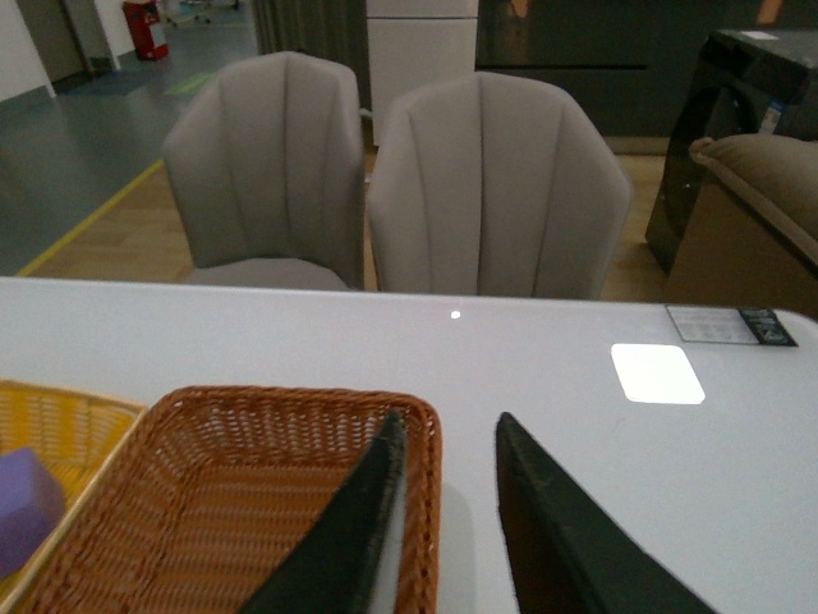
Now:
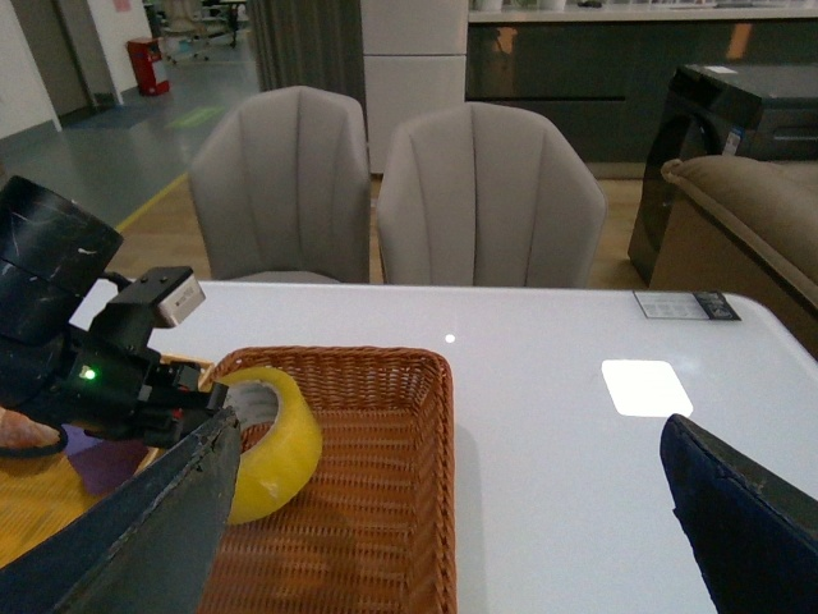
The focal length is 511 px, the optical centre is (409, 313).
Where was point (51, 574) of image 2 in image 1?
on the gripper
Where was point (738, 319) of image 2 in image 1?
[794, 345]
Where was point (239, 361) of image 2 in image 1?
[179, 404]
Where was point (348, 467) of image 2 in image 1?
hidden
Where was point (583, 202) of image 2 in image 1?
[606, 191]
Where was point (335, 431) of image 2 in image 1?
[295, 498]
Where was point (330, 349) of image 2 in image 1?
[292, 392]
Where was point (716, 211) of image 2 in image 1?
[752, 199]
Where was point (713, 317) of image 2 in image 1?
[764, 342]
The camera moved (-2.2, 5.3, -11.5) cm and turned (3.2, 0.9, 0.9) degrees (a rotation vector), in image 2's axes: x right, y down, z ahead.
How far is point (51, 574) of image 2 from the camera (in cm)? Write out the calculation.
Same point in image 1: it moves with the camera, so can't triangulate
Depth ≈ 6.0 cm
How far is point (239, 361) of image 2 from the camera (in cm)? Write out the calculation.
Same point in image 1: (179, 404)
Lens distortion: small
Without the rotation = (179, 404) rotated by (-3.2, -0.9, -0.9) degrees = (168, 438)
Disparity in y = 438 - 361 = 77 px
Pixels from centre = 438 - 313 = 125 px
Depth = (focal length · move down - pixels from centre · move ahead) / disparity = (511 · 5.3 - 125 · (-11.5)) / 77 = (2708.3 - (-1437.5)) / 77 = 4145.8 / 77 = 53.8 cm
